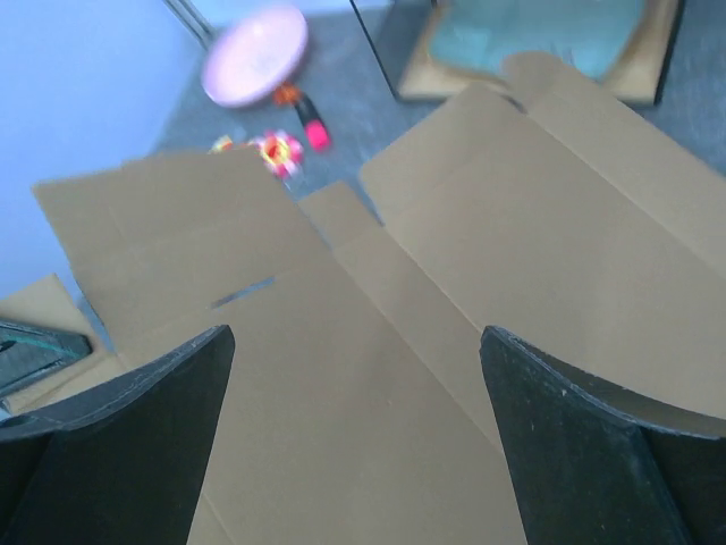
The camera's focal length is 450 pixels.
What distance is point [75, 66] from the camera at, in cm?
71.4 cm
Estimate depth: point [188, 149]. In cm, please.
73.7 cm
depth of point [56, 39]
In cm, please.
68.5 cm
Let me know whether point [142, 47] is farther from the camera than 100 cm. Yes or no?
no
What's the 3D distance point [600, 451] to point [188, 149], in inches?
30.5 in
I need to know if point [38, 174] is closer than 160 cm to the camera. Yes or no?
yes
